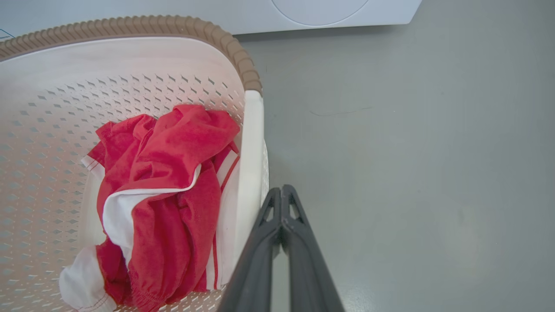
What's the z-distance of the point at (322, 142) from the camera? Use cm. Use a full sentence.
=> Looking through the camera, the point at (322, 142) is about 25.6 centimeters away.
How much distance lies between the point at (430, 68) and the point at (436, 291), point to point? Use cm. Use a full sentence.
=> The distance separating the point at (430, 68) and the point at (436, 291) is roughly 24.3 centimeters.
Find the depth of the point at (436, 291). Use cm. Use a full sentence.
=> The distance from the camera to the point at (436, 291) is 20.4 centimeters.
